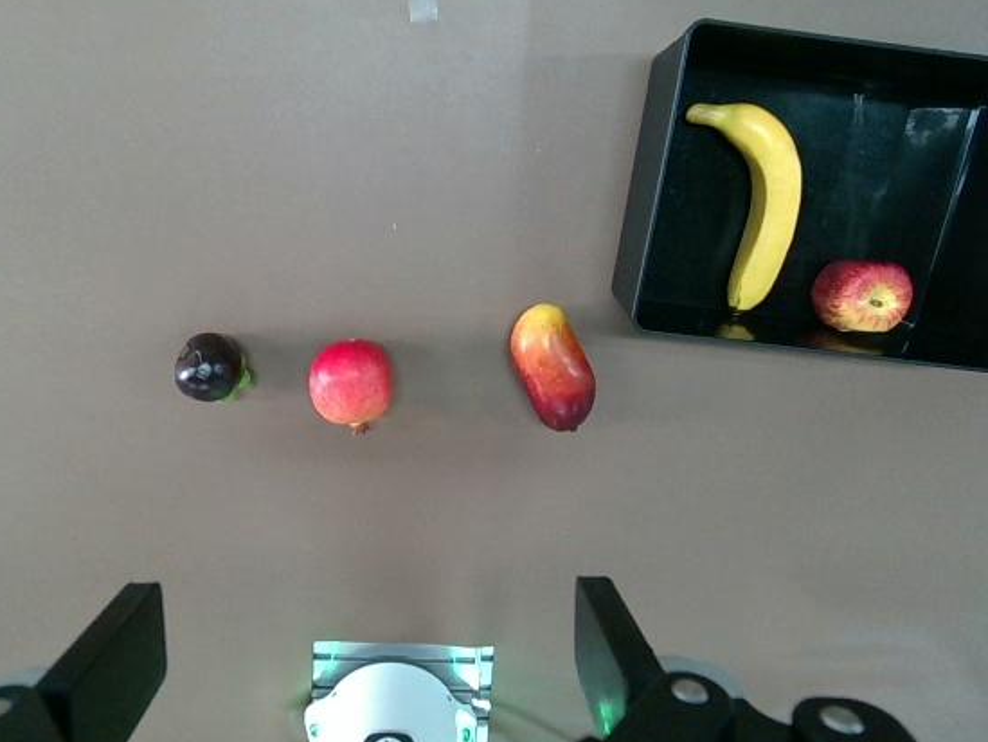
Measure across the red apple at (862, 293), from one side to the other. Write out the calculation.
Actual size ≈ 6.2 cm
Edges: (862, 262), (862, 332)
Size in pixels = 332 − 262 = 70 px
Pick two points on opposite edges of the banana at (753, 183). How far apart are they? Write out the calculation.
Actual size ≈ 16.0 cm
Edges: (735, 104), (775, 281)
Size in pixels = √((775 − 735)² + (281 − 104)²) = 181 px
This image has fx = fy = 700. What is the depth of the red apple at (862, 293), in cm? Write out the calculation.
Depth = focal length × actual size / size in pixels = 700 × 6.2 / 70 = 62.0 cm
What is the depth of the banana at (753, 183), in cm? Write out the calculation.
Depth = focal length × actual size / size in pixels = 700 × 16.0 / 181 = 61.9 cm
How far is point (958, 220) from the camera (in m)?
0.635
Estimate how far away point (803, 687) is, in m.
0.771
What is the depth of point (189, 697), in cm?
77.0
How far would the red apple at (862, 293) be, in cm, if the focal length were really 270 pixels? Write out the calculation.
Depth = focal length × actual size / size in pixels = 270 × 6.2 / 70 = 23.9 cm
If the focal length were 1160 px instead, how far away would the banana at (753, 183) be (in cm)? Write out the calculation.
Depth = focal length × actual size / size in pixels = 1160 × 16.0 / 181 = 102.5 cm
